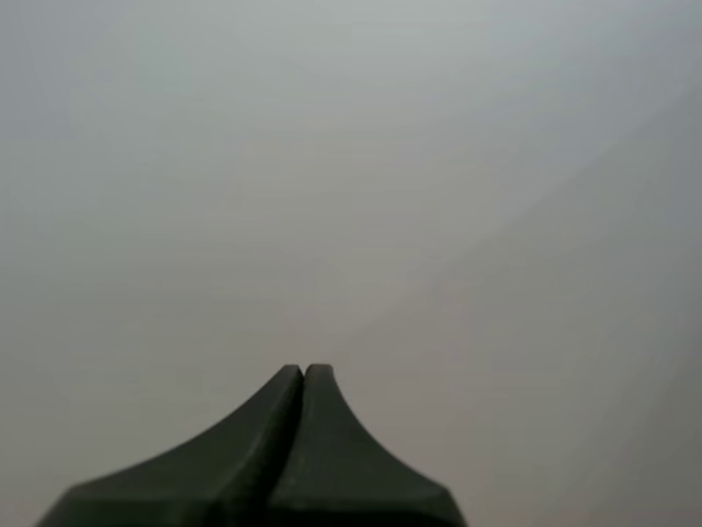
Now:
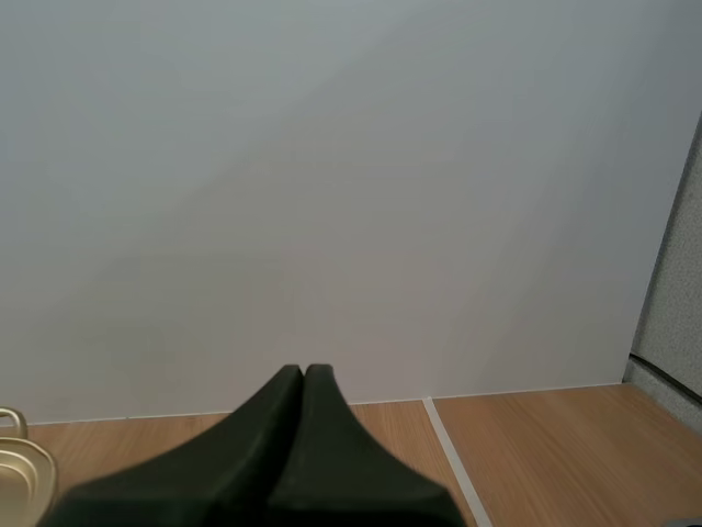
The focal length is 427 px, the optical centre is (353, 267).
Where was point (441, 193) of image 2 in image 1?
[497, 416]
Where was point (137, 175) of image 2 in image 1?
[184, 399]
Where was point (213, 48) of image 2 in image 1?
[266, 289]
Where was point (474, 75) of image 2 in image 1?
[532, 306]
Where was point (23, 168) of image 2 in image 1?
[76, 393]
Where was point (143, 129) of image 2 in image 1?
[193, 359]
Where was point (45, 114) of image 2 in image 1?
[101, 347]
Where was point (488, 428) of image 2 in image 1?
out of view
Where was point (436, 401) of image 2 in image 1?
out of view
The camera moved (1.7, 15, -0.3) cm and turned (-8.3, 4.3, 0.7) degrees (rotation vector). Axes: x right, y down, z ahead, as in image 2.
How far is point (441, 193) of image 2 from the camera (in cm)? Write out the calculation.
Match in image 1: (497, 416)
Lens distortion: small
Corrected for the turn = (497, 416) rotated by (8.3, -4.3, -0.7) degrees = (459, 346)
Shift in y = 346 − 193 = 153 px
Pixels from centre = 346 − 267 = 79 px
Depth = (focal length × move down − pixels from centre × move ahead) ÷ shift = (427 × 15 − 79 × (-0.3)) ÷ 153 = (6405 − (-23.7)) ÷ 153 = 6428.7 ÷ 153 = 42.0 cm
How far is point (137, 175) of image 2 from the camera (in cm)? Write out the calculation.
Match in image 1: (184, 399)
Lens distortion: small
Corrected for the turn = (184, 399) rotated by (8.3, -4.3, -0.7) degrees = (154, 339)
Shift in y = 339 − 175 = 164 px
Pixels from centre = 339 − 267 = 72 px
Depth = (focal length × move down − pixels from centre × move ahead) ÷ shift = (427 × 15 − 72 × (-0.3)) ÷ 164 = (6405 − (-21.6)) ÷ 164 = 6426.6 ÷ 164 = 39.2 cm
